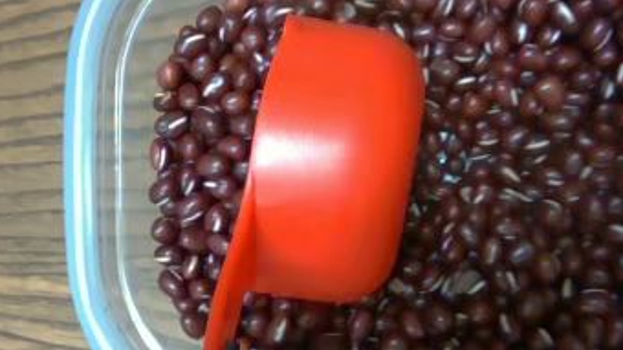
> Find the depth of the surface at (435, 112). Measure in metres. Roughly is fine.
approx. 0.15 m
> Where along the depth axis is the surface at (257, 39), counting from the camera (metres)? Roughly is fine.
approx. 0.14 m
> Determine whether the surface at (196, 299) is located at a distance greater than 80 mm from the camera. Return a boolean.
true
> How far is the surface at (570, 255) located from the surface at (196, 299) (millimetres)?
approx. 89 mm
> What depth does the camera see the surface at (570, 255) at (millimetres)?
approx. 144 mm
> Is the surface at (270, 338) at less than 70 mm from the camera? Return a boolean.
false
